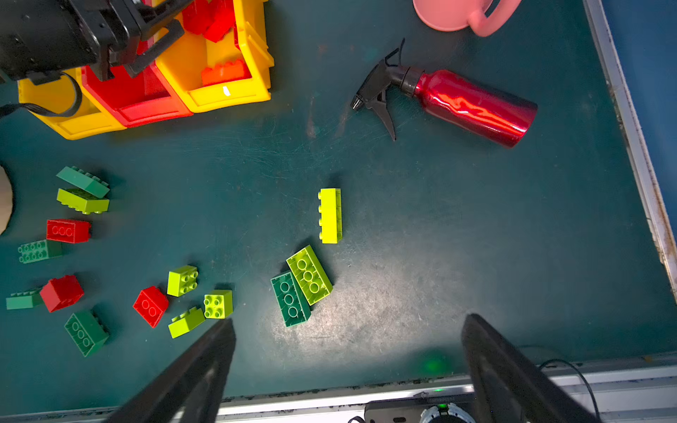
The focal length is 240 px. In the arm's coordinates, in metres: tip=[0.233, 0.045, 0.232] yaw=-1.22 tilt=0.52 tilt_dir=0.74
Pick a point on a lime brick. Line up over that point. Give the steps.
Lime brick: pixel (309, 274)
Going straight down, the gripper lands at: (373, 239)
Error right in the picture ≈ -0.083 m
Error up in the picture ≈ -0.044 m
Picture right, in the arm's axes = (cos(yaw), sin(yaw)) = (cos(-1.22), sin(-1.22)) = (0.344, -0.939)
Picture up, in the arm's axes = (-sin(yaw), cos(yaw)) = (0.939, 0.344)
Move = error right × picture right + error up × picture up = -0.083 × (0.344, -0.939) + (-0.044) × (0.939, 0.344) = (-0.070, 0.063) m
Target = tip + move = (0.233, 0.045) + (-0.070, 0.063) = (0.163, 0.108) m
Length of the move = √((-0.070)² + 0.063²) = 0.094 m
Lined up to begin with (within 0.02 m)? 0.094 ≥ 0.02, so no
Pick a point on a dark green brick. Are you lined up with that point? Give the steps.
Dark green brick: pixel (290, 300)
Going straight down, the gripper lands at: (373, 239)
Error right in the picture ≈ -0.110 m
Error up in the picture ≈ -0.078 m
Picture right, in the arm's axes = (cos(yaw), sin(yaw)) = (cos(-1.22), sin(-1.22)) = (0.344, -0.939)
Picture up, in the arm's axes = (-sin(yaw), cos(yaw)) = (0.939, 0.344)
Move = error right × picture right + error up × picture up = -0.110 × (0.344, -0.939) + (-0.078) × (0.939, 0.344) = (-0.111, 0.076) m
Target = tip + move = (0.233, 0.045) + (-0.111, 0.076) = (0.122, 0.121) m
Length of the move = √((-0.111)² + 0.076²) = 0.135 m
Lined up (within 0.02 m)? 0.135 ≥ 0.02, so no
